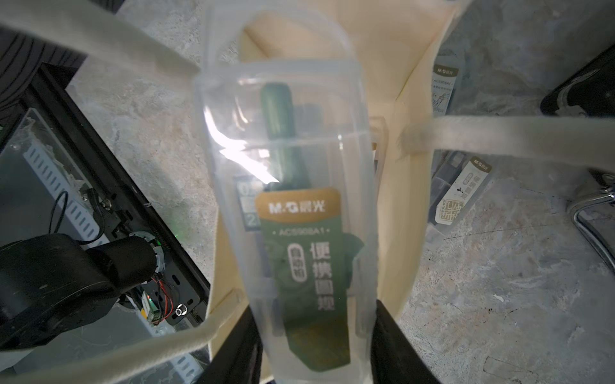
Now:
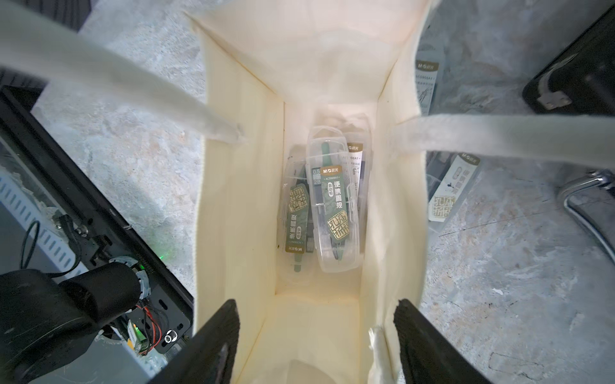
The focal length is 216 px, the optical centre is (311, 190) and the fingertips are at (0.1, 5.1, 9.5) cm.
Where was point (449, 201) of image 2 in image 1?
[457, 205]
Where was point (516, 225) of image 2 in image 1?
[522, 235]
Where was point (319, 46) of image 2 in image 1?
[344, 45]
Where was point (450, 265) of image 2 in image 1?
[453, 268]
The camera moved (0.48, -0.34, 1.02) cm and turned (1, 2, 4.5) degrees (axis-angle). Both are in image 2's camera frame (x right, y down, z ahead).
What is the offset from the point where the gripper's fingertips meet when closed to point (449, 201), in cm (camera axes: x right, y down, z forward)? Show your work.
Match in image 1: (457, 205)
Lens distortion: small
With the camera's turn undone = (457, 205) rotated by (-1, -2, -4.5) degrees = (447, 197)
Parallax in y = 197 - 201 = -4 px, too small to triangulate
Depth ≈ 23.7 cm
Right of the camera = (x - centre x) · depth / focal length = (449 - 311) · 23.7 / 216 = 15.1 cm
Down from the camera = (y - centre y) · depth / focal length = (201 - 190) · 23.7 / 216 = 1.2 cm
From the fingertips = (right, down, depth) - fingertips = (15.1, 1.2, 23.7) - (0.1, 5.1, 9.5) = (15.0, -3.9, 14.2) cm
Is that point where the fingertips would close? no
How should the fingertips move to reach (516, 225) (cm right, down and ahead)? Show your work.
Match in image 1: (522, 235)
Lens distortion: small
With the camera's turn undone = (522, 235) rotated by (-1, -2, -4.5) degrees = (511, 221)
Parallax in x = 511 - 516 = -5 px, too small to triangulate
Depth ≈ 23.0 cm
Right of the camera = (x - centre x) · depth / focal length = (516 - 311) · 23.0 / 216 = 21.8 cm
Down from the camera = (y - centre y) · depth / focal length = (225 - 190) · 23.0 / 216 = 3.7 cm
From the fingertips = (right, down, depth) - fingertips = (21.8, 3.7, 23.0) - (0.1, 5.1, 9.5) = (21.7, -1.4, 13.5) cm
Is that point where the fingertips would close? no
